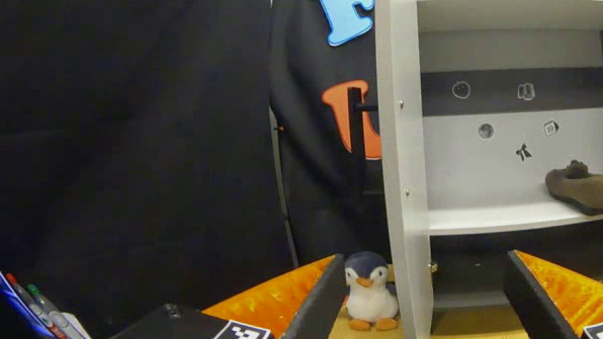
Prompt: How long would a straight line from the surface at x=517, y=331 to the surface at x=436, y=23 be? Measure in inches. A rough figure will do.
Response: 32 in

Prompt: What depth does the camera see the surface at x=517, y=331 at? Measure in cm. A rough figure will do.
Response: 51 cm

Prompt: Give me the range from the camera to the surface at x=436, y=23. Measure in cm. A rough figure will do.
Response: 62 cm

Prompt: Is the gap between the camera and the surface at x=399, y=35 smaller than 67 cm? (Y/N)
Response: Y

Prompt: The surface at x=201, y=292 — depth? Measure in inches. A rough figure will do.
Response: 38 in

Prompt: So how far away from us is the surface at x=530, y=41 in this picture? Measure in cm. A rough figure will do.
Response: 59 cm

